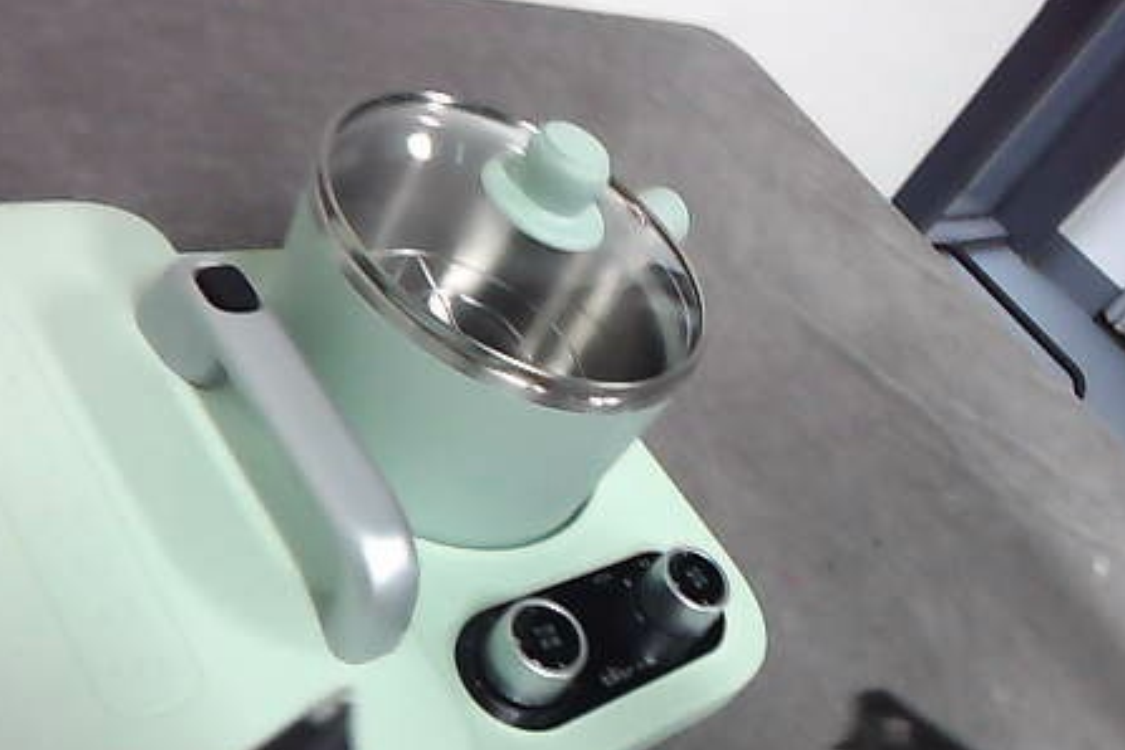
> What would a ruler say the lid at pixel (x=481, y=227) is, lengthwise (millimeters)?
155 millimeters.
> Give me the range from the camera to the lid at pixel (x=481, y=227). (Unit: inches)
16.5 inches.
